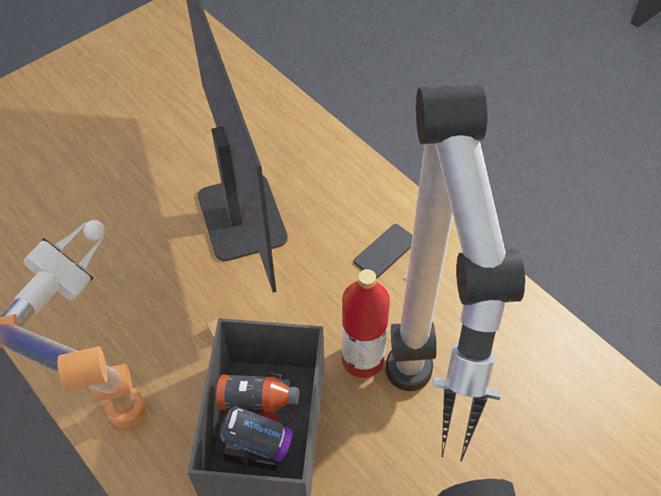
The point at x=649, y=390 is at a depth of 1.62 m.
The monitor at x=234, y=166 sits 1.67 m from the camera.
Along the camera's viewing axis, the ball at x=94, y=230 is 1.66 m out.
